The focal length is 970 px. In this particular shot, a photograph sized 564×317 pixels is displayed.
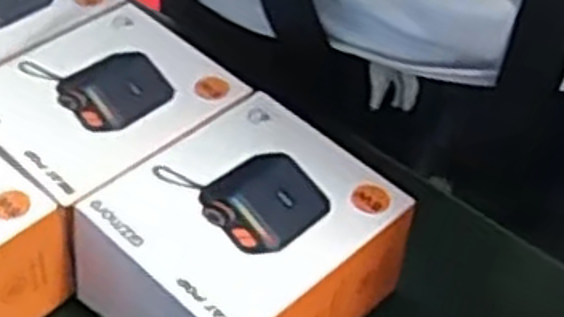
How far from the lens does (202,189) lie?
16.50 inches

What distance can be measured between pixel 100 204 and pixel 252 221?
0.212 ft

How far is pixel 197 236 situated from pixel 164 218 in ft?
0.055

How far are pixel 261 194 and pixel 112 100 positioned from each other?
91 mm

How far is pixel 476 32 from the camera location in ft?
1.510

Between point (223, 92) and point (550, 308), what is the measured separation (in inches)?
7.08

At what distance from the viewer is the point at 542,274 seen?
0.448 m

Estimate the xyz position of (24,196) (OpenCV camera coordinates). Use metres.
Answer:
(-0.109, 0.016, 0.410)

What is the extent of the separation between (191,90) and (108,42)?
55 millimetres

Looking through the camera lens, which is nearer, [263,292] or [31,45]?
[263,292]

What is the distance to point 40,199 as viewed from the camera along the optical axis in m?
0.408

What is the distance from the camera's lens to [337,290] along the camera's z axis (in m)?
0.412

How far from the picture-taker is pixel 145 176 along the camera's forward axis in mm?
422

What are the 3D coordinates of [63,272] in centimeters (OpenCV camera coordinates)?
(-9.7, 5.1, 43.4)

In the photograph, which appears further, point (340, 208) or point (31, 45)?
point (31, 45)

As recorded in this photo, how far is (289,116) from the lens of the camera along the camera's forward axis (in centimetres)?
45.2

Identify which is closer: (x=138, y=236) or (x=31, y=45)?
(x=138, y=236)

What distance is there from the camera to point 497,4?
0.452 meters

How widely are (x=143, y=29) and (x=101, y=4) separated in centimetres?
3.2

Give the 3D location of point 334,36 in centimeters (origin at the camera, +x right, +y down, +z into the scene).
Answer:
(2.7, -6.3, 49.3)

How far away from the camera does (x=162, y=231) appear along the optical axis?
403mm
